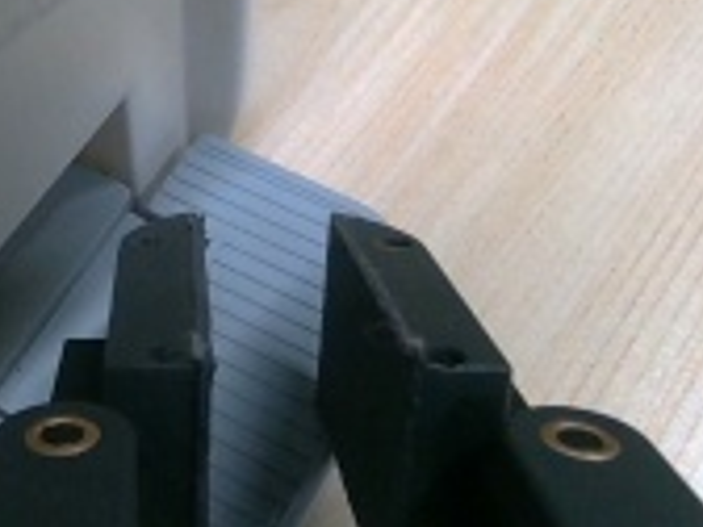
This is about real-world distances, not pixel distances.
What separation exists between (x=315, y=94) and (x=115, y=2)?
77mm

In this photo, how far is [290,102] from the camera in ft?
0.516

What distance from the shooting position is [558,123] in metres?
0.159

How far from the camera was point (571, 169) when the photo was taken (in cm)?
15.3

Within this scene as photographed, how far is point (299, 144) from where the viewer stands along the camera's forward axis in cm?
15.2

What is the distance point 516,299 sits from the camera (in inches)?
5.43

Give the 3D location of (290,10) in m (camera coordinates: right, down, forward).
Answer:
(-0.012, -0.048, 0.171)

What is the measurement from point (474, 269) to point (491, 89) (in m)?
0.038

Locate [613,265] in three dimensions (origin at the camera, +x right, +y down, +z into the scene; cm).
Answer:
(3.7, 0.0, 14.3)

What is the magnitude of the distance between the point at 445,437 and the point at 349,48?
107 millimetres

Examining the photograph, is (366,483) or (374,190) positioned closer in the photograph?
(366,483)

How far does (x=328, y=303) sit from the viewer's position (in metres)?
0.097

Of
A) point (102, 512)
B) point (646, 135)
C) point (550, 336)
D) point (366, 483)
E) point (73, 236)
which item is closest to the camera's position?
point (102, 512)

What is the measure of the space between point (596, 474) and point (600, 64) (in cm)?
11.7

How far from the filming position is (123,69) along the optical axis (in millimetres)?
92

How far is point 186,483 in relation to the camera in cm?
7.3

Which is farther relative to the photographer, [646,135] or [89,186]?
[646,135]

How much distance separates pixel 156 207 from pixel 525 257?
0.057 metres

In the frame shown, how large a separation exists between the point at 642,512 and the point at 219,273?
0.059m

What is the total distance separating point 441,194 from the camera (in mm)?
148

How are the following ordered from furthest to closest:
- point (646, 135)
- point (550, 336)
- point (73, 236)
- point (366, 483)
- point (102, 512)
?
point (646, 135), point (550, 336), point (73, 236), point (366, 483), point (102, 512)

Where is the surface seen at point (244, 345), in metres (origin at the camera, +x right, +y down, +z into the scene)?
(-0.012, 0.009, 0.103)

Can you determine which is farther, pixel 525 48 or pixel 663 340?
pixel 525 48
